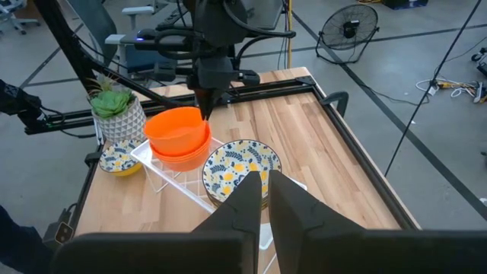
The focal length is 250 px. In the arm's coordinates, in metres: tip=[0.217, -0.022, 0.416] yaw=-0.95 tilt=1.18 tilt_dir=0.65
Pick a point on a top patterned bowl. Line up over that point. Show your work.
Top patterned bowl: at (244, 156)
Going straight down, the gripper lands: below the picture
Error right in the picture ≈ -0.021 m
Error up in the picture ≈ 0.227 m
Picture right, in the arm's axes = (cos(yaw), sin(yaw)) = (cos(-0.95), sin(-0.95)) = (0.582, -0.813)
Picture up, in the arm's axes = (-sin(yaw), cos(yaw)) = (0.813, 0.582)
Move = error right × picture right + error up × picture up = -0.021 × (0.582, -0.813) + 0.227 × (0.813, 0.582) = (0.172, 0.149) m
Goal = tip + move = (0.217, -0.022) + (0.172, 0.149) = (0.389, 0.127) m
Length of the move = √(0.172² + 0.149²) = 0.228 m
Lined up before moving (within 0.02 m)? 0.228 ≥ 0.02, so no
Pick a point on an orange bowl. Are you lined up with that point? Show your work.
Orange bowl: at (178, 144)
Going straight down, the gripper lands: below the picture
Error right in the picture ≈ -0.142 m
Error up in the picture ≈ 0.257 m
Picture right, in the arm's axes = (cos(yaw), sin(yaw)) = (cos(-0.95), sin(-0.95)) = (0.582, -0.813)
Picture up, in the arm's axes = (-sin(yaw), cos(yaw)) = (0.813, 0.582)
Move = error right × picture right + error up × picture up = -0.142 × (0.582, -0.813) + 0.257 × (0.813, 0.582) = (0.126, 0.265) m
Goal = tip + move = (0.217, -0.022) + (0.126, 0.265) = (0.343, 0.243) m
Length of the move = √(0.126² + 0.265²) = 0.293 m
Lined up (within 0.02 m)? 0.293 ≥ 0.02, so no
